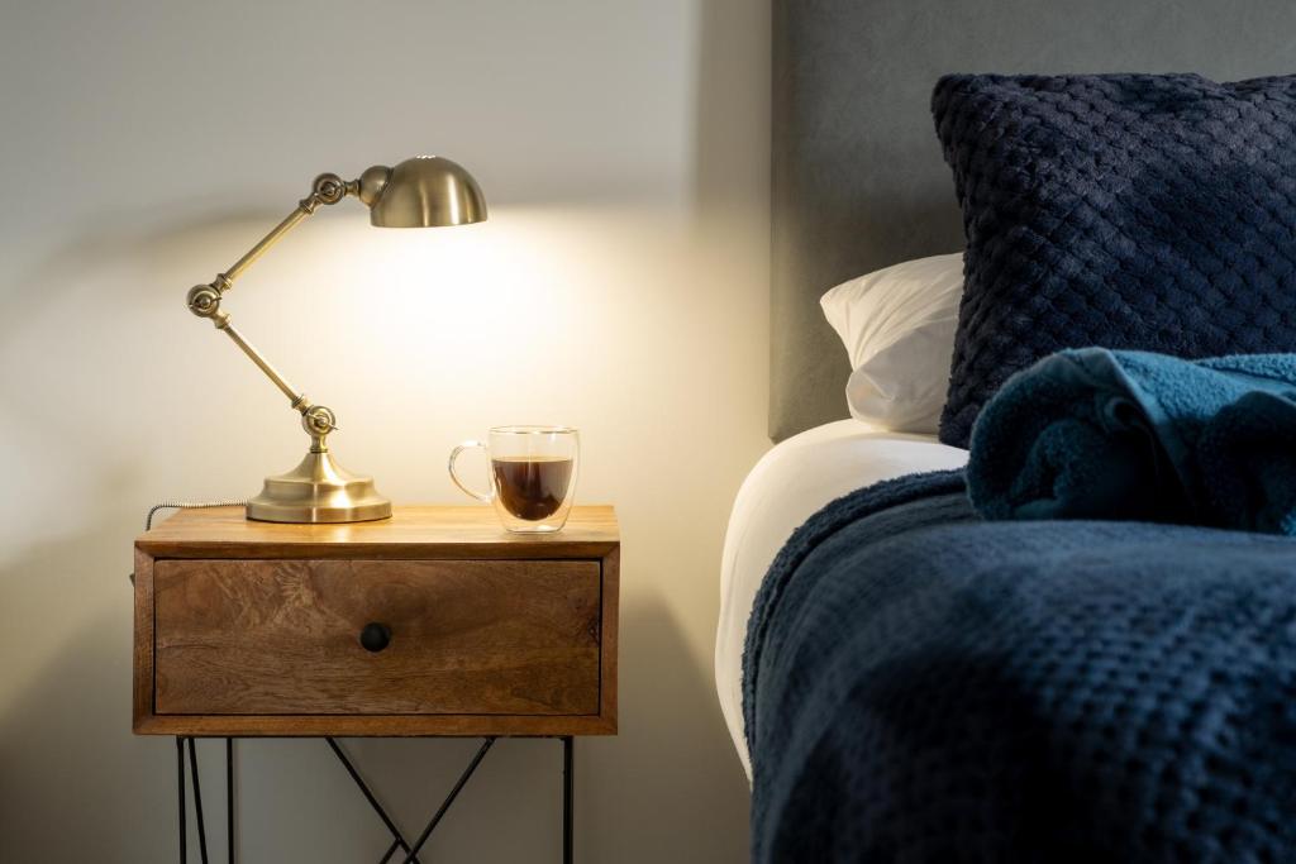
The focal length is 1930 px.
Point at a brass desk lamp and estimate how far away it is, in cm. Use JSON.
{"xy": [386, 209], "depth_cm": 172.3}
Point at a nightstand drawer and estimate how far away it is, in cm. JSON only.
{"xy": [410, 667], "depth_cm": 167.3}
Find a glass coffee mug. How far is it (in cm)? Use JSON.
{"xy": [527, 476], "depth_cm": 168.5}
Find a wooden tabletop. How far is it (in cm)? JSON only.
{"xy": [376, 536], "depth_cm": 168.9}
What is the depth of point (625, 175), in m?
1.931
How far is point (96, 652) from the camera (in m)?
1.957
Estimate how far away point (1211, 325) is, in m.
1.472
